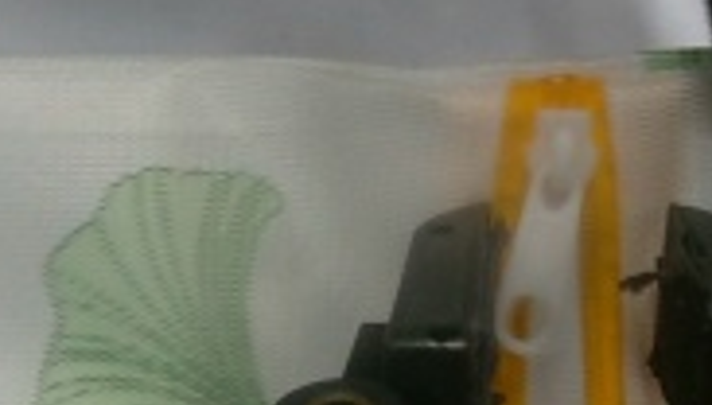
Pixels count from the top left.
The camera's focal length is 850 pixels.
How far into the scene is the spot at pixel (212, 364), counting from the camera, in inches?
About 4.6 in.
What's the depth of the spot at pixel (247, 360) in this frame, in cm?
Roughly 11.7 cm from the viewpoint.
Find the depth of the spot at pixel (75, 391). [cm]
About 11.0 cm from the camera.
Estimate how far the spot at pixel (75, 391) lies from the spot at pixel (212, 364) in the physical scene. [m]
I get 0.016 m.
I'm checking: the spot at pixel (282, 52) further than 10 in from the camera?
No.
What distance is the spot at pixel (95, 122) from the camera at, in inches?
Close to 4.7 in.
